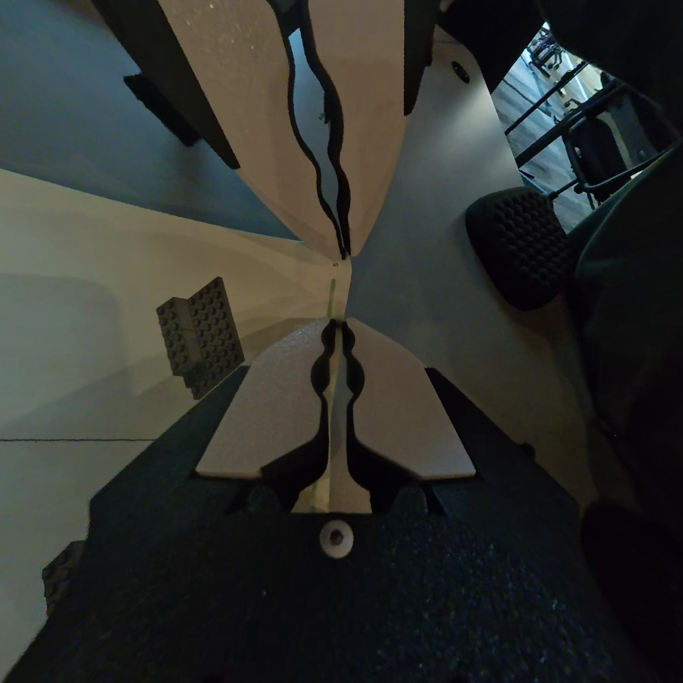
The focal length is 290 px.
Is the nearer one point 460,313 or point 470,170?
point 460,313

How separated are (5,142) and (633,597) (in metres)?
0.46

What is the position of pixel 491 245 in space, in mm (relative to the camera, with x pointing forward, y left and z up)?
(269, -141, 90)

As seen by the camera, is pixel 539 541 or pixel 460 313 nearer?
pixel 539 541

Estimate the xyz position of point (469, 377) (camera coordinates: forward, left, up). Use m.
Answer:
(0.220, -0.098, -0.027)

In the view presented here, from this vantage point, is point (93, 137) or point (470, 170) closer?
point (93, 137)

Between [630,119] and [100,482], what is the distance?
2.53 meters

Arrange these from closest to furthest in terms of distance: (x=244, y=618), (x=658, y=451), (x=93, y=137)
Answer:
(x=244, y=618) < (x=93, y=137) < (x=658, y=451)

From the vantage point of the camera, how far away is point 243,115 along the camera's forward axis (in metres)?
0.09

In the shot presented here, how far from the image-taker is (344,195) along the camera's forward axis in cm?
11.4

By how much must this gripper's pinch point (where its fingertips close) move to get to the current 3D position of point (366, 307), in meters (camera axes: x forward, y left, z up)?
(0.046, -0.018, 0.013)

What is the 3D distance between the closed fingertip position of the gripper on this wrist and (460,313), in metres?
0.14

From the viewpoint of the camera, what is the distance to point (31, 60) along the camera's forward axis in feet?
0.43

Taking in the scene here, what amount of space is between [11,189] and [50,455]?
105 mm

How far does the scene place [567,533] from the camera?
0.05 m

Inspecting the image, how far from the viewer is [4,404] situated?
9.5 centimetres

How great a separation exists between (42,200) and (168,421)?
104 millimetres

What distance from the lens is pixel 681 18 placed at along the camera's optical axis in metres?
0.20

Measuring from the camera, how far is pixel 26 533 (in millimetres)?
89

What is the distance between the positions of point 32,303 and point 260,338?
0.08 meters

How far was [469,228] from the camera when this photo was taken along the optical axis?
0.912 ft

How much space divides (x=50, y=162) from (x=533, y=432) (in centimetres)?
34.4

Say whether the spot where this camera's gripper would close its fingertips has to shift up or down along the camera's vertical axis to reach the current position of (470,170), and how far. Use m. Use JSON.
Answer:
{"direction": "up", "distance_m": 0.184}

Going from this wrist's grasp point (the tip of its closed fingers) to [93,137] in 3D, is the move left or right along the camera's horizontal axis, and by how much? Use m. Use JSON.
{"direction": "left", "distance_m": 0.115}

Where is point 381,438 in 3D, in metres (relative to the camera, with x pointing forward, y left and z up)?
(0.072, -0.010, -0.024)

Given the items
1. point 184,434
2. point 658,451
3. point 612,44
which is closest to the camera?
point 184,434

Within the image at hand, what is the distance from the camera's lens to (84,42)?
0.15m
